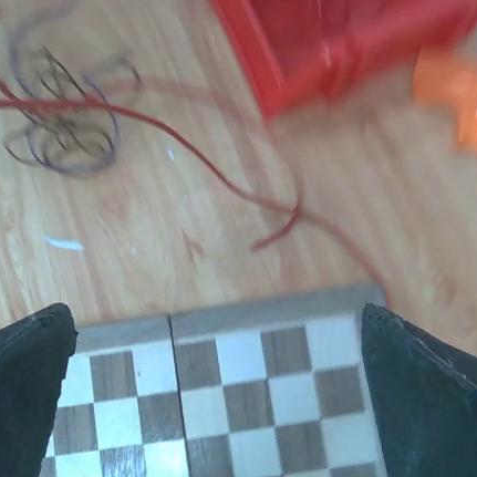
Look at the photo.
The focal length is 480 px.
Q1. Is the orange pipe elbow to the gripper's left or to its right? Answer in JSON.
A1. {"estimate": "right"}

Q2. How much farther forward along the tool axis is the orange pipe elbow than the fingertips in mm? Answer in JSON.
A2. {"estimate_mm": 239}

